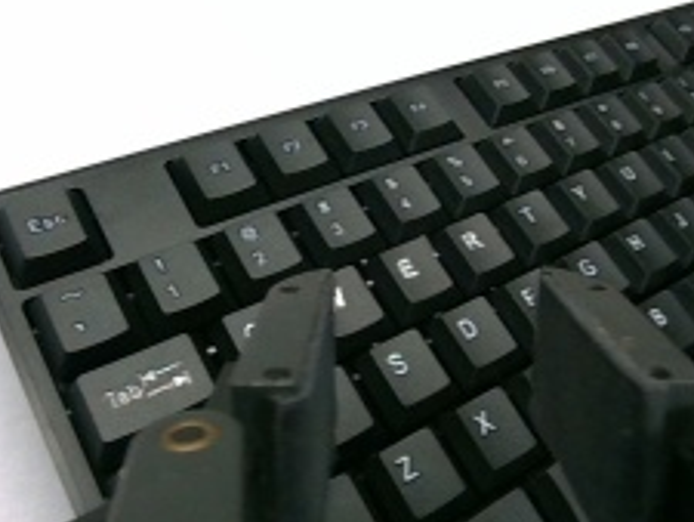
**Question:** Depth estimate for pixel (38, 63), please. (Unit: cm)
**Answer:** 19.1

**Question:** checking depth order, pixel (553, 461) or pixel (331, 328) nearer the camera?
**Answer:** pixel (331, 328)

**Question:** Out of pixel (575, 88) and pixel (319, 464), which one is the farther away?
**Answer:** pixel (575, 88)

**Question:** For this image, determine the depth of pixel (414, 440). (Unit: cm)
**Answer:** 13.1

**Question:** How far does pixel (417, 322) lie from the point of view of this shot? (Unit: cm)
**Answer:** 14.9

